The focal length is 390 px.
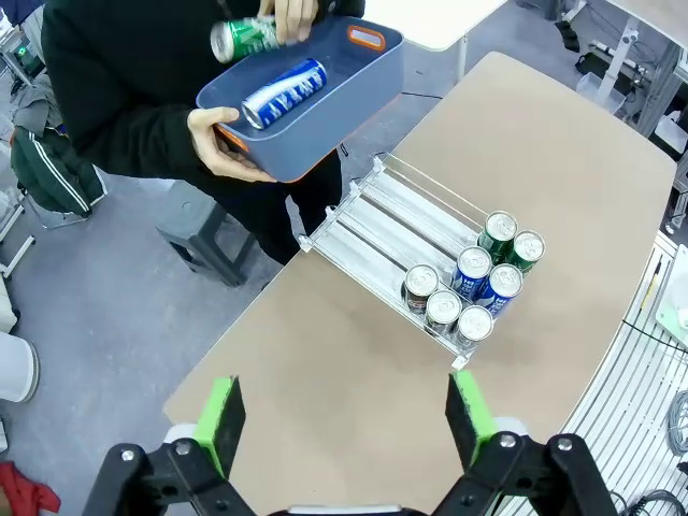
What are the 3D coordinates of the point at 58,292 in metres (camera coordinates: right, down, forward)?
(-1.716, 0.197, 1.858)

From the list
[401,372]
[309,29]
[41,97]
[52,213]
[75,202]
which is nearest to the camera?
[309,29]

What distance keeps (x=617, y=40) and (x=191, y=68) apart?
10.175 feet

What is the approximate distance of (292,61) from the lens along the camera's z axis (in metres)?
0.570

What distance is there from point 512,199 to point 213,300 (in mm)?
1408

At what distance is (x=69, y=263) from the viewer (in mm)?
1924

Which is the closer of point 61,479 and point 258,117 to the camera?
point 258,117

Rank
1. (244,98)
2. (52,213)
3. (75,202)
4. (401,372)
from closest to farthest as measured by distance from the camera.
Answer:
1. (244,98)
2. (401,372)
3. (75,202)
4. (52,213)

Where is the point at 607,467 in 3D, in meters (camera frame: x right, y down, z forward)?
(0.571, 0.451, 0.613)

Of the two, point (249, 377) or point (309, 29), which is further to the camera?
point (249, 377)

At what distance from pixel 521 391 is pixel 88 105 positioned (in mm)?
861

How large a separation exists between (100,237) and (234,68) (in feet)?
6.344

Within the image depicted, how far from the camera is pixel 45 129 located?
145.5cm

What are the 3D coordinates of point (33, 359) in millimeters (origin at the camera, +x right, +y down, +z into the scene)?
(-1771, 566, 1630)

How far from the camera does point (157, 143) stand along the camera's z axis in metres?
0.508

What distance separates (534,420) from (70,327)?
2.214m

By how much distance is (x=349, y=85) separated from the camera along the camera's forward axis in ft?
1.503

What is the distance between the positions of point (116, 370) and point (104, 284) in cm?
49.3

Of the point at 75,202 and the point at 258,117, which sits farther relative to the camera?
the point at 75,202

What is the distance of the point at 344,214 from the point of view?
764 mm

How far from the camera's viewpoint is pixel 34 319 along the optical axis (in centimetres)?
181.0

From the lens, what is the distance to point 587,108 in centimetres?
79.5

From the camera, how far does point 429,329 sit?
2.135 feet
